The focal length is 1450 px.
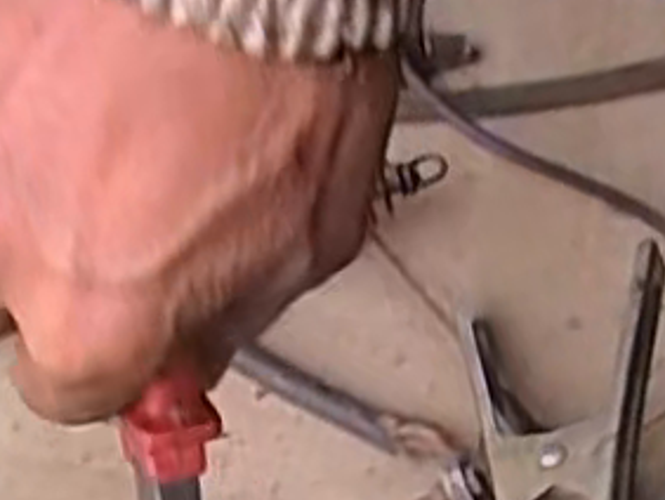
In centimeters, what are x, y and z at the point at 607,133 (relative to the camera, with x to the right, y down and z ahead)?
(12.3, -5.2, 65.3)

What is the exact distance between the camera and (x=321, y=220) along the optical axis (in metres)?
0.27

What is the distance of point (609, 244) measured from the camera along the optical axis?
617 mm

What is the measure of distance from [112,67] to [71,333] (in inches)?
1.92

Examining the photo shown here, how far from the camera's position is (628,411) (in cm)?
51.2

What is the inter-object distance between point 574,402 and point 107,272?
364 millimetres

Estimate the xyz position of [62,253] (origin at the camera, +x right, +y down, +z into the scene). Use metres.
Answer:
(-0.047, 0.001, 0.253)

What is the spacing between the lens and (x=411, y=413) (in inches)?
22.76

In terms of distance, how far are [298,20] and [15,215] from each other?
2.48 inches

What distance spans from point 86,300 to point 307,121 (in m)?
0.05

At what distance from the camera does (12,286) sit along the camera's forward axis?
25.9 cm

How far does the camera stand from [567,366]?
1.943 feet

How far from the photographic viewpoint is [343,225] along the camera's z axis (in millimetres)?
271

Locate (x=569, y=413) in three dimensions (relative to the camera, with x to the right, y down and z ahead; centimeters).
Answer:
(9.6, 6.6, 58.2)

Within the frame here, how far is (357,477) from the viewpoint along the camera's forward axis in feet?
1.83

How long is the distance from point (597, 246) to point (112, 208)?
1.307 ft

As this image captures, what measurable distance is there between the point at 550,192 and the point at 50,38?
0.40 metres

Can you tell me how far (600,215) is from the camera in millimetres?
620
